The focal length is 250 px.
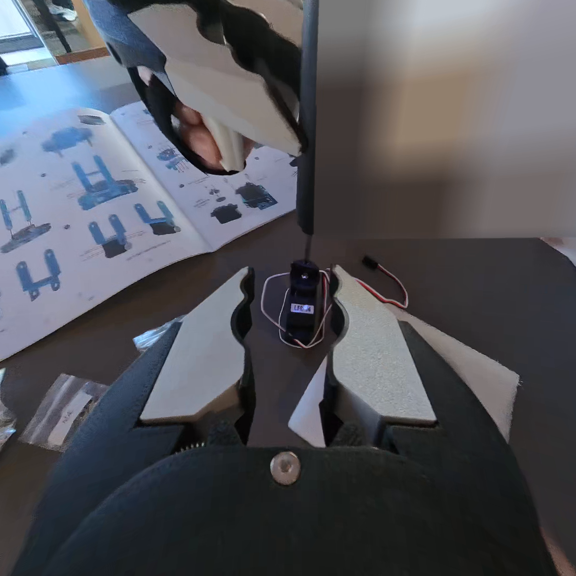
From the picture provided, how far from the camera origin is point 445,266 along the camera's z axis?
0.765 feet

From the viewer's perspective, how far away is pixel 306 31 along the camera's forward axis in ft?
0.236

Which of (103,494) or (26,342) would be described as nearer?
(103,494)

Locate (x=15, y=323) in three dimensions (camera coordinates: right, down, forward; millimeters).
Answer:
(-207, 28, 198)

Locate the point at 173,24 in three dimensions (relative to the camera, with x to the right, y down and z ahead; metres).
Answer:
(-0.047, -0.109, 0.108)

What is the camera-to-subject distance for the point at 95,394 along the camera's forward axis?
0.571ft

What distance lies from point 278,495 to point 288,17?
0.551 feet

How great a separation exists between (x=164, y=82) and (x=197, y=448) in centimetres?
13.7

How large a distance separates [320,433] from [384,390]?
11.5 centimetres

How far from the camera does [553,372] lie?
184 mm

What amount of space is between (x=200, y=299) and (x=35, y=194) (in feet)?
0.696

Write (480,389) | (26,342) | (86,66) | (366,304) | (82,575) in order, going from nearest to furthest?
(82,575), (366,304), (480,389), (26,342), (86,66)

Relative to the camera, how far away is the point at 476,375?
17.2 centimetres

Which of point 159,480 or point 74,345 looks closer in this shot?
point 159,480

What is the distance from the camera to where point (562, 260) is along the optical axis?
23.8cm

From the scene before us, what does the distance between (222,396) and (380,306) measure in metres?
0.066

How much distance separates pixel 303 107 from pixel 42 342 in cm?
23.8

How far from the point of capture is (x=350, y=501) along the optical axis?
45mm

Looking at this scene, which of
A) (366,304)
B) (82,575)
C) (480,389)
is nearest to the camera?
(82,575)

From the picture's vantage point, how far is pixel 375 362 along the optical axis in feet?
0.248

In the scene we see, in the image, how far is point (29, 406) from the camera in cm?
17.0

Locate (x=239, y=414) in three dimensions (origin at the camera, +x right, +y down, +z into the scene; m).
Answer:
(-0.014, 0.037, 0.074)

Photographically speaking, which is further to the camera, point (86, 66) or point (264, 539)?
point (86, 66)
